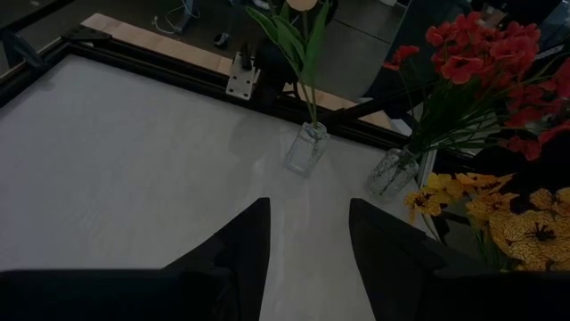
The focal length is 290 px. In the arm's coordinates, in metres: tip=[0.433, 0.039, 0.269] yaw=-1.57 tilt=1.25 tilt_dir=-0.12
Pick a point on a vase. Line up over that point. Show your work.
Vase: at (307, 148)
Where the gripper would land: below the image
Error right in the image: about 0.092 m
Error up in the image: about 0.318 m
Image right, in the arm's axes = (cos(yaw), sin(yaw)) = (cos(-1.57), sin(-1.57)) = (0.001, -1.000)
Image up, in the arm's axes = (-sin(yaw), cos(yaw)) = (1.000, 0.001)
Move = error right * image right + error up * image up = 0.092 * (0.001, -1.000) + 0.318 * (1.000, 0.001) = (0.318, -0.092) m
New position = tip + move = (0.433, 0.039) + (0.318, -0.092) = (0.751, -0.053) m
Length of the move = sqrt(0.318^2 + (-0.092)^2) = 0.331 m
Lined up before the move (within 0.02 m)? 0.331 >= 0.02, so no
